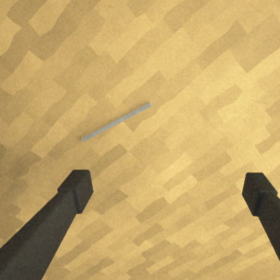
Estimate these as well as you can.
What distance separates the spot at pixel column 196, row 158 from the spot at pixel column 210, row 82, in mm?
71 millimetres

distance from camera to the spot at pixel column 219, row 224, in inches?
8.3 inches

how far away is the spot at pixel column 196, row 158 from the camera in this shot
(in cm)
18.3 centimetres

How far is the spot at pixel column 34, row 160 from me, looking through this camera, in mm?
203 millimetres

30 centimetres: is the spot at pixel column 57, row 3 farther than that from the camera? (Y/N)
N

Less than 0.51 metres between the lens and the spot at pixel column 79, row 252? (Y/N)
Y

